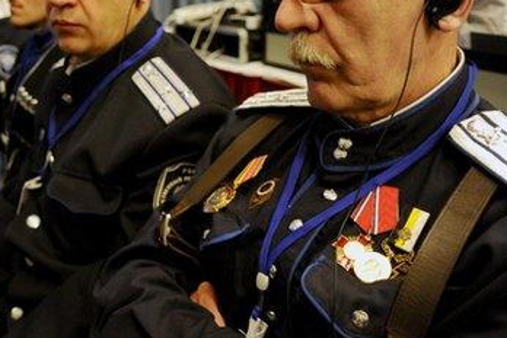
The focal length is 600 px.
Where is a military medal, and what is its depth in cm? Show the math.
Location: (230, 190)
Edge pixels: (204, 211), (267, 155)
Size in pixels = √((267 − 204)² + (211 − 155)²) = 84 px
Physical size ≈ 8.3 cm
Distance from the camera = focal length × physical size ÷ size in pixels = 600 × 8.3 ÷ 84 = 59.3 cm
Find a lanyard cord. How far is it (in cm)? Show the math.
Location: (350, 197)
Edge pixels: (260, 252), (475, 75)
Size in pixels = √((475 − 260)² + (252 − 75)²) = 278 px
Physical size ≈ 23.2 cm
Distance from the camera = focal length × physical size ÷ size in pixels = 600 × 23.2 ÷ 278 = 50.1 cm
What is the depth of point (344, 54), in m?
0.475
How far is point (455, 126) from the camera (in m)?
0.486
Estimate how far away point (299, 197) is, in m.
0.526
